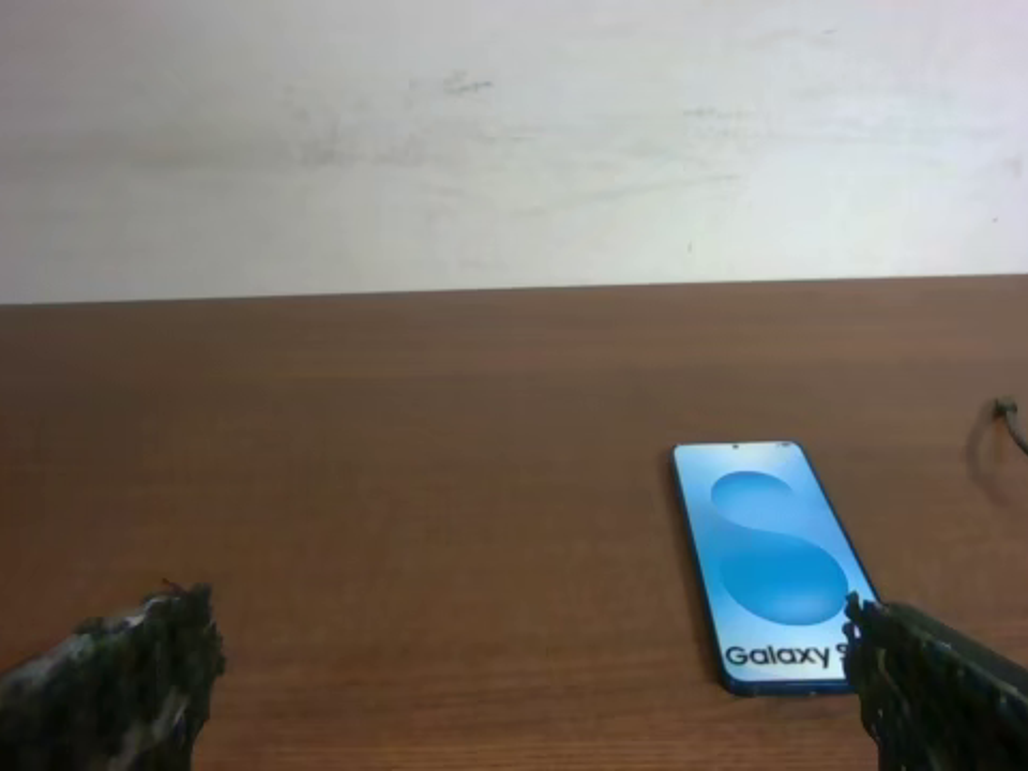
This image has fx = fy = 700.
the phone located at (782,570) breadth:
7.6 cm.
the phone located at (782,570) depth estimate:
31.9 cm.
